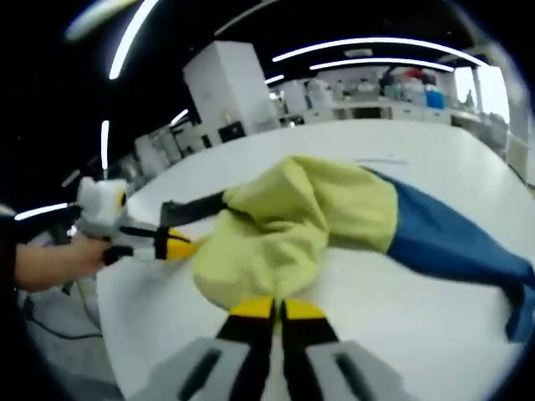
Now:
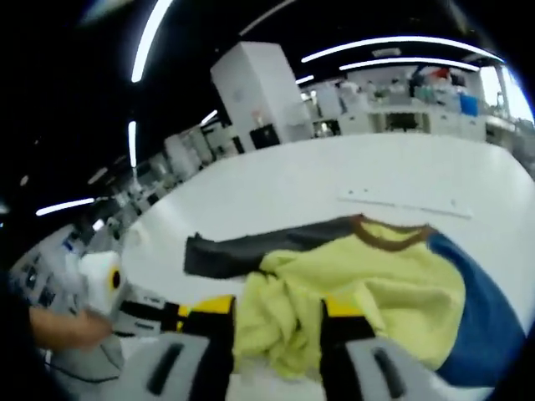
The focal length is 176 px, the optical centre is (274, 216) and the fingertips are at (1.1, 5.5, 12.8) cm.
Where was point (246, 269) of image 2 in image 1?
[212, 207]
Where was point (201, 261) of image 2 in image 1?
[175, 217]
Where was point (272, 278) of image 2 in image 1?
[232, 205]
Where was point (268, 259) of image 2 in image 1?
[228, 191]
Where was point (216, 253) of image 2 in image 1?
[187, 205]
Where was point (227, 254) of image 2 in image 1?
[197, 202]
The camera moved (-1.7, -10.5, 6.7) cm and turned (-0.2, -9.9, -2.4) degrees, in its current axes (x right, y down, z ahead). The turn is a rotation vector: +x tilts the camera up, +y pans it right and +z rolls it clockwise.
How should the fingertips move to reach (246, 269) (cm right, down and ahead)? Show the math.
In image 1: (212, 207)
Lens distortion: small
Without the rotation = (212, 207) rotated by (0.2, 9.9, 2.4) degrees = (245, 205)
Shift in y = 205 − 269 = -64 px
Pixels from centre = 205 − 216 = -11 px
Depth = (focal length × move down − pixels from centre × move ahead) / shift = (176 × (-10.5) − (-11) × 6.7) / (-64) = (-1848 − (-73.7)) / (-64) = -1774.3 / (-64) = 27.7 cm
Right of the camera ≈ -4.6 cm
Down from the camera ≈ 8.7 cm
Offset = (right, down, depth) − fingertips = (-4.6, 8.7, 27.7) − (1.1, 5.5, 12.8) = (-5.7, 3.2, 14.9) cm
Would the fingertips close on that exact spot? no
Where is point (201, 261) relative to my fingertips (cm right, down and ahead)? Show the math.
In image 1: (175, 217)
Lens distortion: too large to triangulate
Depth by eye ≈ 33.4 cm
Right of the camera ≈ -14.9 cm
Down from the camera ≈ 9.3 cm
Offset = (right, down, depth) − fingertips = (-14.9, 9.3, 33.4) − (1.1, 5.5, 12.8) = (-16.0, 3.8, 20.6) cm
Would the fingertips close on that exact spot? no
